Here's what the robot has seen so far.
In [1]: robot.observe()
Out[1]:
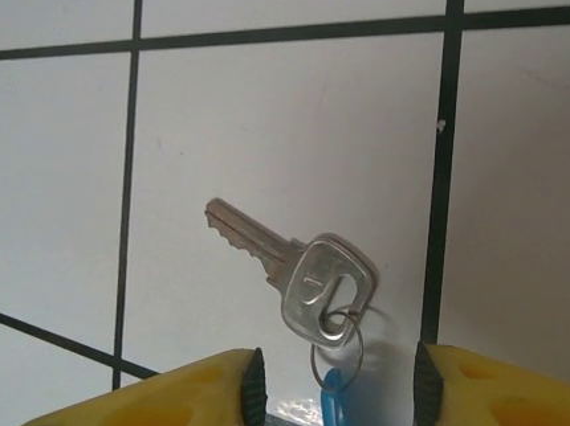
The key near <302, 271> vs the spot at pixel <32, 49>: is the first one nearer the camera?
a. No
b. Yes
b
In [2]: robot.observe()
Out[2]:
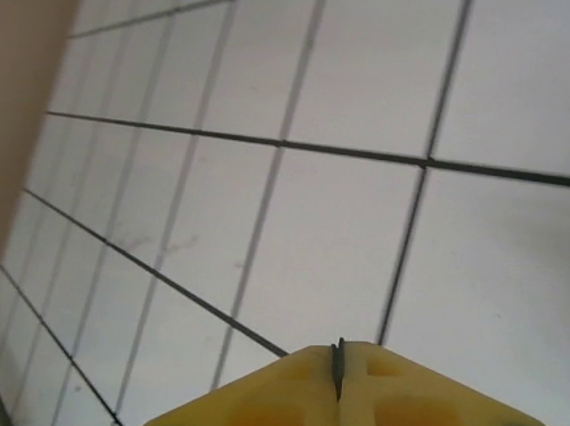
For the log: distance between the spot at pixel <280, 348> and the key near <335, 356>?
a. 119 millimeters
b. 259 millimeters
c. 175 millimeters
c
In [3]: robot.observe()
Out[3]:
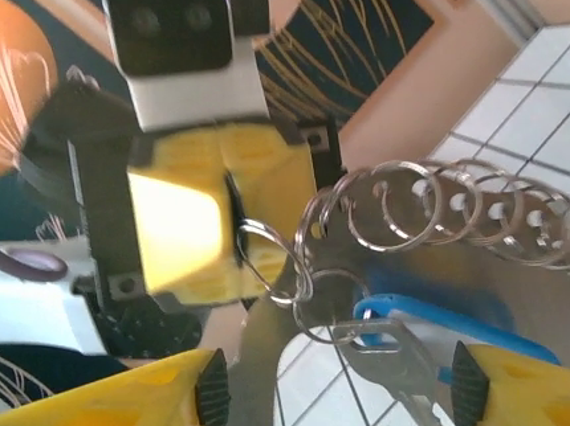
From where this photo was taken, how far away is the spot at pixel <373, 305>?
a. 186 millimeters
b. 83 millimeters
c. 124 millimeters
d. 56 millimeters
c
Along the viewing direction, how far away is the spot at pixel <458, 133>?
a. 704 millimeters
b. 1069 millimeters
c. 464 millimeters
a
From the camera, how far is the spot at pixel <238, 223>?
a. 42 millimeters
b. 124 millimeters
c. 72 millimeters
b
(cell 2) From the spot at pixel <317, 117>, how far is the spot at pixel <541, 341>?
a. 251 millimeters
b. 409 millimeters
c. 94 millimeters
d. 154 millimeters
d
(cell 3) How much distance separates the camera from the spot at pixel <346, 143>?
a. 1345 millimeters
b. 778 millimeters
b
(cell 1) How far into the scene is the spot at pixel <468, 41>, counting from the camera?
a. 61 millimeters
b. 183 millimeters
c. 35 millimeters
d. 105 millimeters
d
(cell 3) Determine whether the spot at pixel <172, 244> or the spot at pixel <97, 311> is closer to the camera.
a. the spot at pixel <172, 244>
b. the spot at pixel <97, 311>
a
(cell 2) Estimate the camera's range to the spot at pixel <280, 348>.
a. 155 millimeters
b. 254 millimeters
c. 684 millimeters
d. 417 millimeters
b
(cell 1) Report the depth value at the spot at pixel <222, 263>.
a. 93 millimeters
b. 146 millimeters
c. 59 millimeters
b
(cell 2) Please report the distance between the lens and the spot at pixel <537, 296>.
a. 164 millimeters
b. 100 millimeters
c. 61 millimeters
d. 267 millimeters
a
